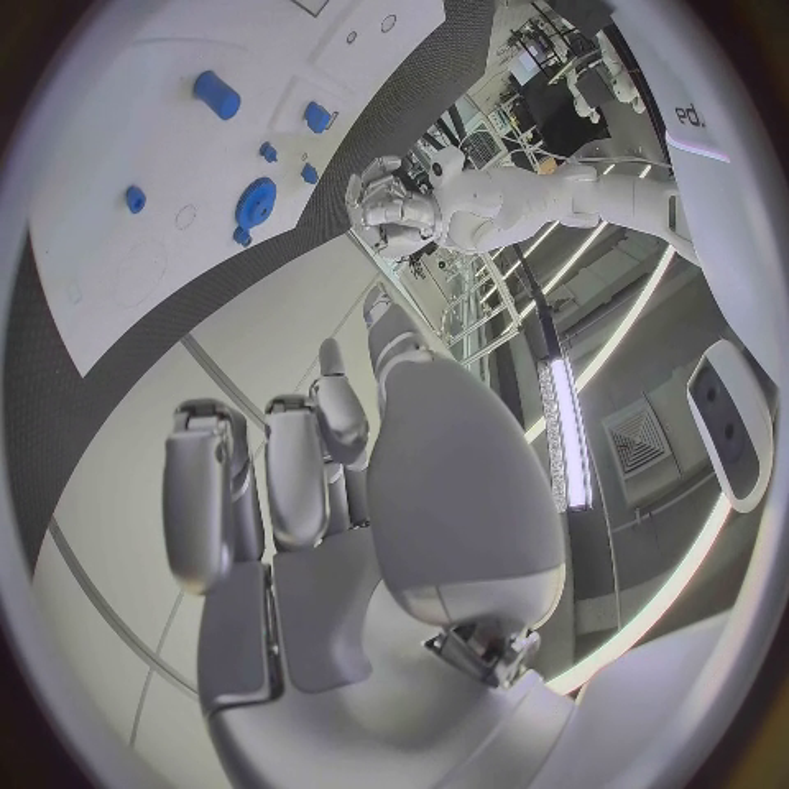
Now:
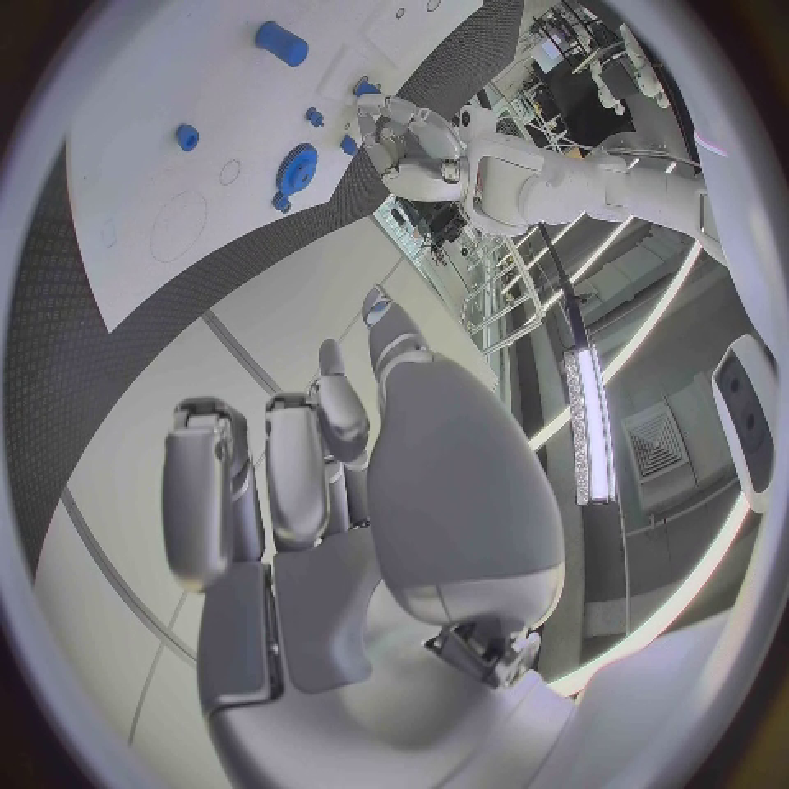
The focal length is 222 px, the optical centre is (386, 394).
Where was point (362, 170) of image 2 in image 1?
[328, 194]
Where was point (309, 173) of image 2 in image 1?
[268, 206]
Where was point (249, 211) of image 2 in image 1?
[209, 248]
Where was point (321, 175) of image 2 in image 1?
[282, 205]
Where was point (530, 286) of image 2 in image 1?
[505, 297]
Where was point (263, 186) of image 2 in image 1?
[222, 224]
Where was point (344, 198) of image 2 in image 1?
[310, 222]
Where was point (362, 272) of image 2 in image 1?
[338, 289]
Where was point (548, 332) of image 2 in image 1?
[526, 339]
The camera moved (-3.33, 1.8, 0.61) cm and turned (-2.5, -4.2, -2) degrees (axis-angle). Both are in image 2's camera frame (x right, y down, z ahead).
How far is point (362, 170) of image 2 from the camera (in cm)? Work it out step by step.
Same point in image 1: (328, 194)
Lens distortion: too large to triangulate
Estimated depth ≈ 38.3 cm
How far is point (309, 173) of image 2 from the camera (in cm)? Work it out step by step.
Same point in image 1: (268, 206)
Lens distortion: too large to triangulate
Estimated depth ≈ 22.7 cm
